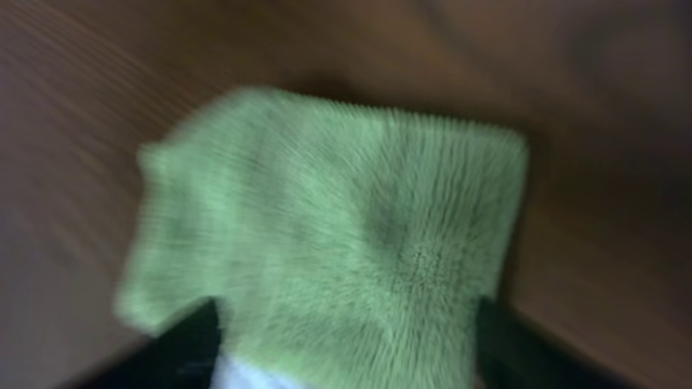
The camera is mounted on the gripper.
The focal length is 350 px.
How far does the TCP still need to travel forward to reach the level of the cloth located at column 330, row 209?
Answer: Looks like 0.057 metres.
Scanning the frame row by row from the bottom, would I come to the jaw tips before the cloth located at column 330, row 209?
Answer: Yes.
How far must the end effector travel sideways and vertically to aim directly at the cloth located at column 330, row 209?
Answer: 0.005 metres left and 0.005 metres up, then it's aligned.
